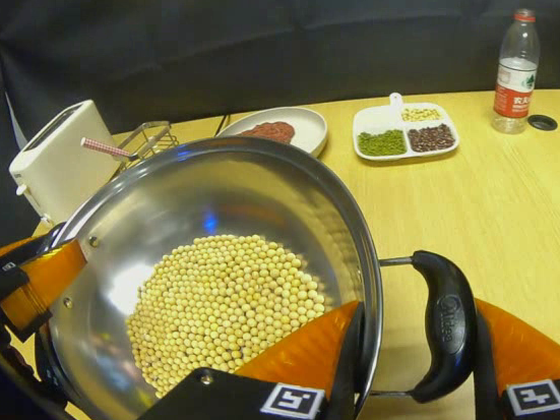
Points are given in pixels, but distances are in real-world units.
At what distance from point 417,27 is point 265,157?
0.471 metres

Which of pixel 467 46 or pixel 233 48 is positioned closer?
pixel 467 46

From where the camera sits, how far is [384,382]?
23.0cm

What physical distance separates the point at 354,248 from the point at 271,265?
0.089 meters

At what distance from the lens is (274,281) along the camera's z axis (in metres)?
0.219

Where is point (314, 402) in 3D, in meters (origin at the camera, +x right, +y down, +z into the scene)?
(0.003, 0.055, 0.071)

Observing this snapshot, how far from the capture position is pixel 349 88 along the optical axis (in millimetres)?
594

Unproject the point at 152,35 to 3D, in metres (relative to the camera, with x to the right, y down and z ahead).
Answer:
(-0.329, -0.403, 0.602)

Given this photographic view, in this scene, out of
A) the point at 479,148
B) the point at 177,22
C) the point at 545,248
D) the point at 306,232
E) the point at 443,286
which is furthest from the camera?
the point at 177,22

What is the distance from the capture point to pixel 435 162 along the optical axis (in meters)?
0.406

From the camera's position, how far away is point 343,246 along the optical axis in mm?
175

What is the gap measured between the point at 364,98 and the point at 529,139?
1.106 ft

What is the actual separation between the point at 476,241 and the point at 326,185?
21.8cm

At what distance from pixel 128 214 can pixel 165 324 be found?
0.361 feet

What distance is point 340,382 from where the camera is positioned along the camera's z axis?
3.34 inches

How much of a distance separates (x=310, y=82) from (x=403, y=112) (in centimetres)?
21.1

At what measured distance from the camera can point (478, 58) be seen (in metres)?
0.466

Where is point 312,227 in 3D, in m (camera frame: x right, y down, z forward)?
(0.021, 0.012, 0.210)

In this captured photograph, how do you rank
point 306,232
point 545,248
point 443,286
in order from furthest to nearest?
point 545,248
point 306,232
point 443,286

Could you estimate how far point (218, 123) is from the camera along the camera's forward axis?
0.685 m

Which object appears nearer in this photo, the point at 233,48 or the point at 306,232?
the point at 306,232

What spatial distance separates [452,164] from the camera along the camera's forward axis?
1.290 ft

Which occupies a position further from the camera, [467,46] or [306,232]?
[467,46]
